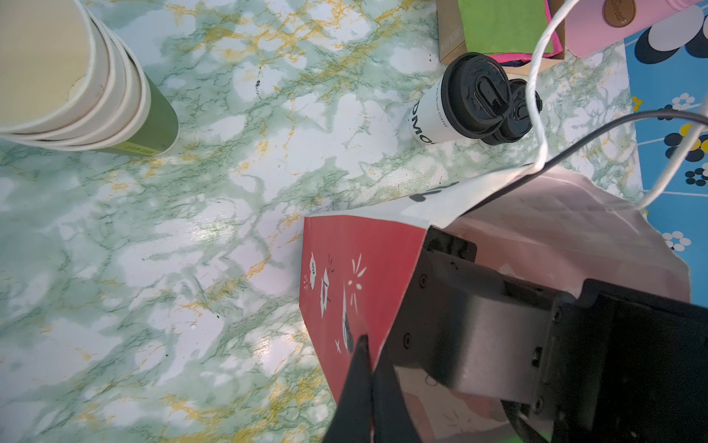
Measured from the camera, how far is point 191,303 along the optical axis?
286mm

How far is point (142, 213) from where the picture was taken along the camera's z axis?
10.62 inches

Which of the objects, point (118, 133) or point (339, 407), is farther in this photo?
point (118, 133)

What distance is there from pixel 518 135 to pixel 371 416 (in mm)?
425

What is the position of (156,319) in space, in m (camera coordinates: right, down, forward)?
(-0.236, 0.118, 0.275)

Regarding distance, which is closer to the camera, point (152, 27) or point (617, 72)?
point (152, 27)

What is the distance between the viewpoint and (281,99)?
0.316 m

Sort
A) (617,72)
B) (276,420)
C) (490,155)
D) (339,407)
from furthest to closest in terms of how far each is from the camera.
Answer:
(617,72) → (490,155) → (276,420) → (339,407)

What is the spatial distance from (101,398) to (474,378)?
38.3 cm

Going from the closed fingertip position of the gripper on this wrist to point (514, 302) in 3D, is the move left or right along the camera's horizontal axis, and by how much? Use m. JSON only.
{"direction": "right", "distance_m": 0.059}

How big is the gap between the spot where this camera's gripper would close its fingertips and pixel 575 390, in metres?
0.105

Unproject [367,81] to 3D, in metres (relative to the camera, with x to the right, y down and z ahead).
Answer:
(-0.003, -0.164, 0.354)

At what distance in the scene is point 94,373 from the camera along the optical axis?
258 mm

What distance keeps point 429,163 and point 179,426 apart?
1.457 ft

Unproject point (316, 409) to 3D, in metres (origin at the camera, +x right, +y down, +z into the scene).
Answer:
(-0.072, 0.259, 0.336)

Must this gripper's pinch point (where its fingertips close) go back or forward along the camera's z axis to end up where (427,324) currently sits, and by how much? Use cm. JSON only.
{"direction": "forward", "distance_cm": 1.8}

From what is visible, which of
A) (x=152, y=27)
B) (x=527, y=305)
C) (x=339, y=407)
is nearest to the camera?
(x=339, y=407)

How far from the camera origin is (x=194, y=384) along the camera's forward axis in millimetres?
288

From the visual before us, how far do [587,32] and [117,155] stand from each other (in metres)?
0.739

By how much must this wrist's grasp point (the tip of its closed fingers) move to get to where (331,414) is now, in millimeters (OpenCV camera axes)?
(-51, 220, 249)

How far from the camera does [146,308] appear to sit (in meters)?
0.272

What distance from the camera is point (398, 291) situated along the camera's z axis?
80 millimetres

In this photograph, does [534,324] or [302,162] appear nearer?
[534,324]

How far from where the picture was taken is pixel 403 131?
0.374 m

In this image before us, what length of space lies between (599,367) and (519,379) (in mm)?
57

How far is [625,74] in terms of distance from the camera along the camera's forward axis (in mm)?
559

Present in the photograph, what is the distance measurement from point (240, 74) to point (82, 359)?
329 millimetres
